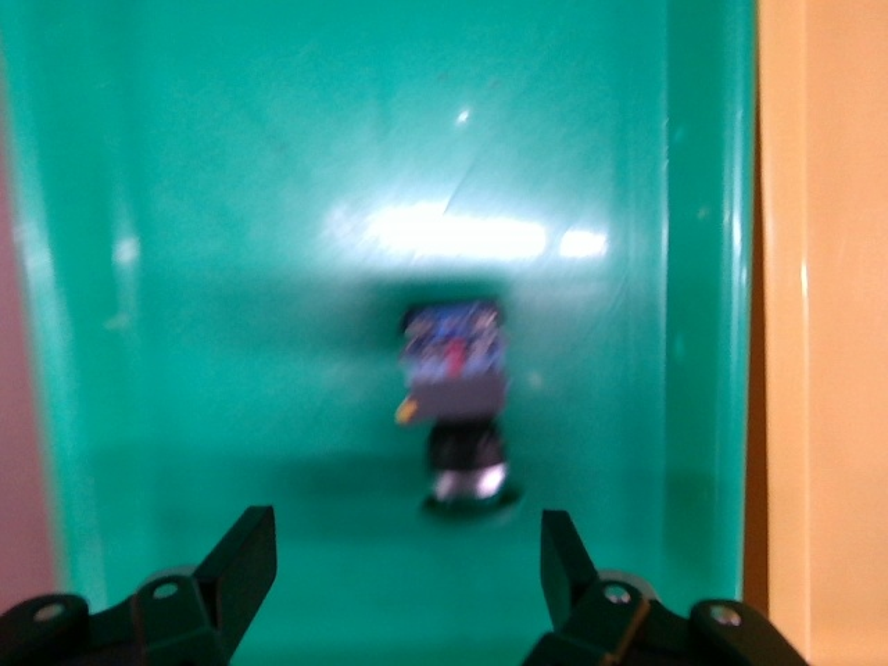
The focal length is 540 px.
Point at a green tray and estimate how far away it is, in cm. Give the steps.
Location: (247, 179)
Edges: (32, 333), (747, 333)
Apparent size = 747 - 32 = 715 px
Actual size: about 24.9 cm
Distance from the camera = focal length * actual size / apparent size = 540 * 24.9 / 715 = 18.8 cm
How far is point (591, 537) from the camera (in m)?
0.218
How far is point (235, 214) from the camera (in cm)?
20.5
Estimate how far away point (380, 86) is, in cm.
19.9
